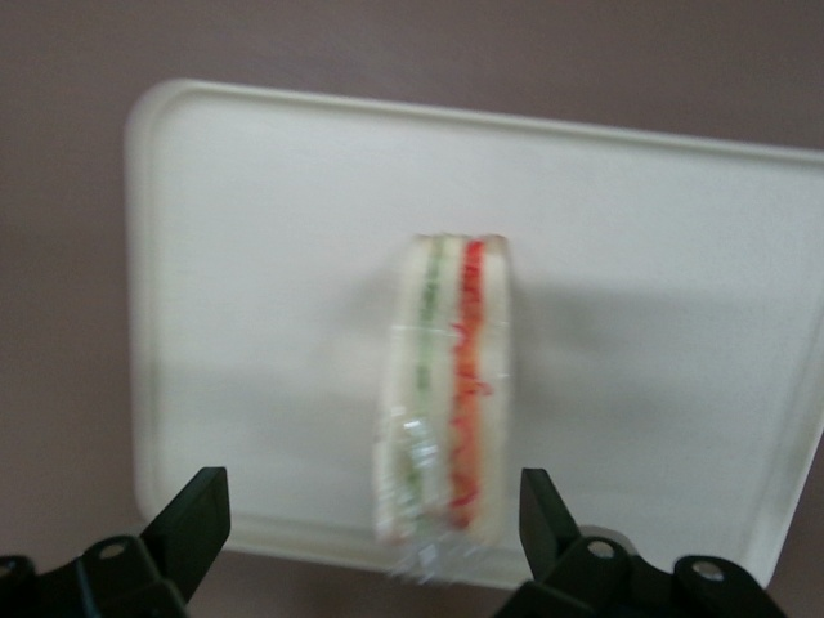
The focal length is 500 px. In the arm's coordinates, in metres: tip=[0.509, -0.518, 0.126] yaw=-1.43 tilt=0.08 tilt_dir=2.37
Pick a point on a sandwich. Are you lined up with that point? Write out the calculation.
Sandwich: at (443, 386)
Going straight down, the gripper lands at: (392, 419)
Offset right in the picture ~ 0.021 m
Offset up in the picture ~ 0.014 m
Picture right, in the arm's axes = (cos(yaw), sin(yaw)) = (cos(-1.43), sin(-1.43)) = (0.140, -0.990)
Picture up, in the arm's axes = (-sin(yaw), cos(yaw)) = (0.990, 0.140)
Move = offset right * picture right + offset up * picture up = 0.021 * (0.140, -0.990) + 0.014 * (0.990, 0.140) = (0.017, -0.019) m
Target = tip + move = (0.509, -0.518) + (0.017, -0.019) = (0.526, -0.537) m
Length of the move = sqrt(0.017**2 + (-0.019)**2) = 0.025 m
Lined up (within 0.02 m)? 0.025 >= 0.02, so no
